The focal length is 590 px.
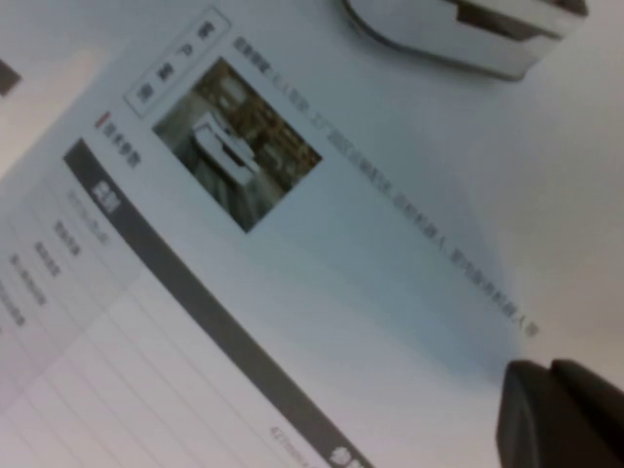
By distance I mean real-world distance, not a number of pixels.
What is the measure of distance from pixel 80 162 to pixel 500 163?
11.1 cm

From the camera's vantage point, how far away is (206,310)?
154 millimetres

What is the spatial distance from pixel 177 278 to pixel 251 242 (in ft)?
0.071

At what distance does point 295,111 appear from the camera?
154mm

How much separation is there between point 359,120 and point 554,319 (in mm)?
68

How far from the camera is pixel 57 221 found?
16.3 cm

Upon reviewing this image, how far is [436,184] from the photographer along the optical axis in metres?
0.147

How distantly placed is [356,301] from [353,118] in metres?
0.047

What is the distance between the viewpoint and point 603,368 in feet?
0.458

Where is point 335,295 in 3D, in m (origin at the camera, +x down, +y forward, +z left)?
(0.012, 0.148, -0.006)

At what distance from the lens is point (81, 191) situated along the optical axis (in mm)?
162

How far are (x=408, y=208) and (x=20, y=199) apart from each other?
0.350 feet

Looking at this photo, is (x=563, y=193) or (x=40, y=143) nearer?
(x=563, y=193)

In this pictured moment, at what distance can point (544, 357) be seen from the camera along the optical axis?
14.1 centimetres

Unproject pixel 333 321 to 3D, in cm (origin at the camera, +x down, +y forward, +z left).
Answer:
(1.9, 14.8, -0.6)

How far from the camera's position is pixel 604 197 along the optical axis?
0.467 ft

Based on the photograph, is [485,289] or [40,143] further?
[40,143]

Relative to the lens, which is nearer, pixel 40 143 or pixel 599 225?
pixel 599 225

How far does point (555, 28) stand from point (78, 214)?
0.132 meters

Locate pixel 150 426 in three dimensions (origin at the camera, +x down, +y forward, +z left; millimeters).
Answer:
(46, 154, 41)

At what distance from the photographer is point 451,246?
146mm
